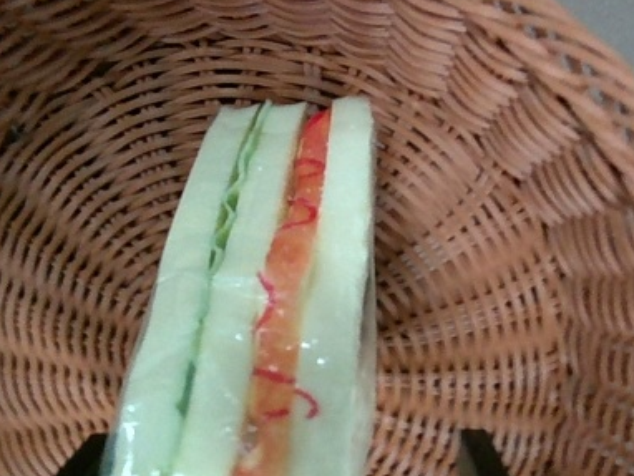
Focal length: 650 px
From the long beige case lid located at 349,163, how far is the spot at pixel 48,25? Not found
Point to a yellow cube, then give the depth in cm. Yellow cube not visible
What distance is there between the spot at pixel 540,208 and the spot at pixel 395,126? About 5.1cm
Let me know the depth of the sandwich located at 268,349. About 13.6cm
